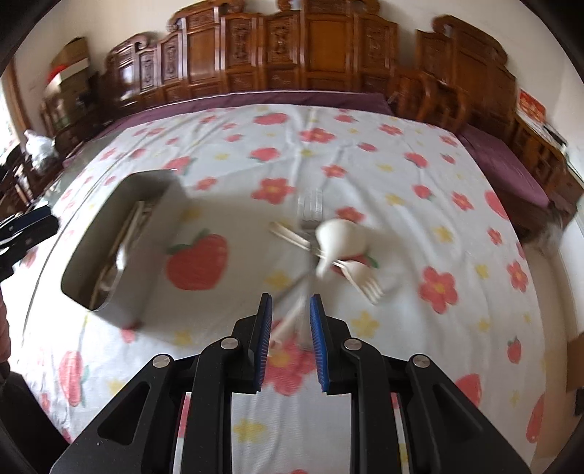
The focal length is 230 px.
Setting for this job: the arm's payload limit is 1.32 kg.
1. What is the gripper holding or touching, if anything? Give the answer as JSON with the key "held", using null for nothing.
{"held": null}
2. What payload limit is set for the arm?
The arm's payload limit is set to 1.32 kg.
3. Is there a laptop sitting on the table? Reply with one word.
No
4. Estimate the camera's range to the spot at [223, 228].
roughly 266mm
5. Let me check the distance from the white ladle at [339, 240] to the white fork at [361, 280].
roughly 47mm
6. Compare the depth of the spot at [310, 208] and the white fork at [361, 280]; which is closer to the camera?
the white fork
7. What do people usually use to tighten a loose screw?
A screwdriver
8. distance camera the white ladle at [339, 240]
roughly 222mm
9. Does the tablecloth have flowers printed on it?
Yes, it has flowers
